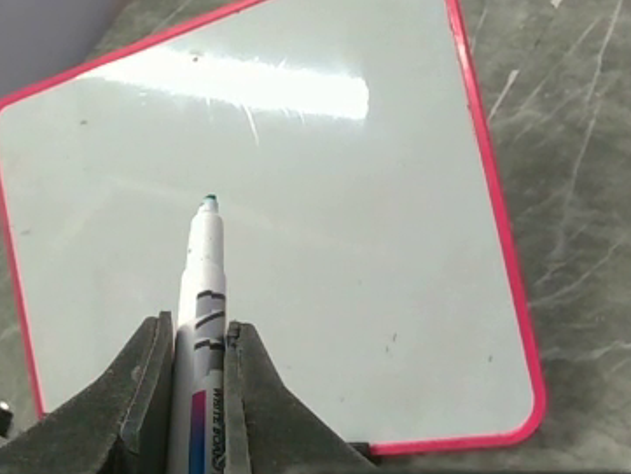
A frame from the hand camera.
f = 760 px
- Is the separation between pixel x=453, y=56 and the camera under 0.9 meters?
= Yes.
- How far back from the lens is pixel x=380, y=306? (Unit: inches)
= 17.1
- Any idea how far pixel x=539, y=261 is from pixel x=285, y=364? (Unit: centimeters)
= 17.3
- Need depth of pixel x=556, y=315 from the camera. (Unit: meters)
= 0.470
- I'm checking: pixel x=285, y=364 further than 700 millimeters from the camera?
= No.
